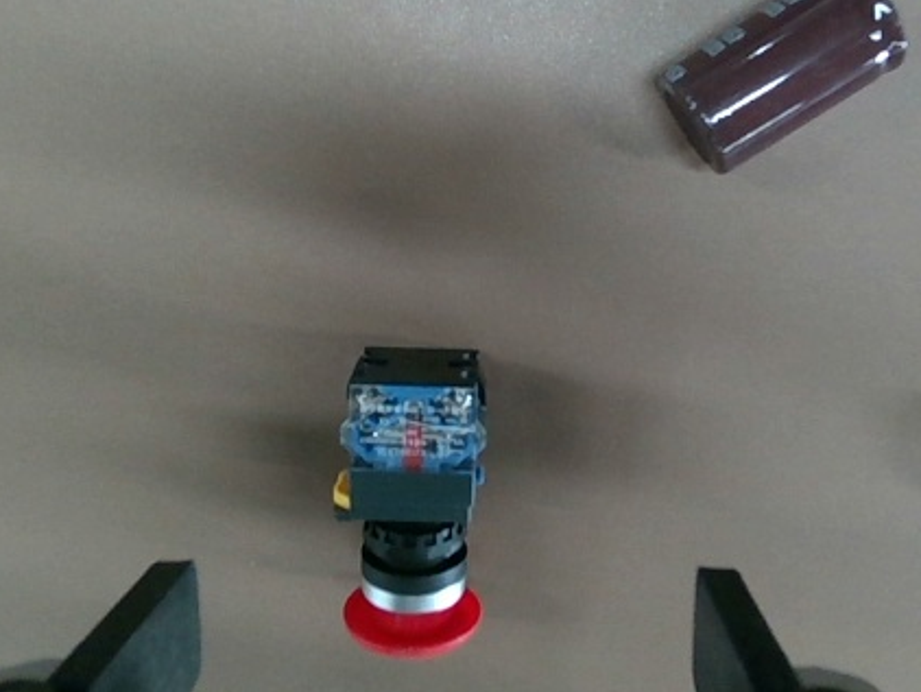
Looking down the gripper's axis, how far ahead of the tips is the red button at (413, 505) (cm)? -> 5.5 cm
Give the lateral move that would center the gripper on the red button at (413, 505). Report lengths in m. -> 0.014 m to the left
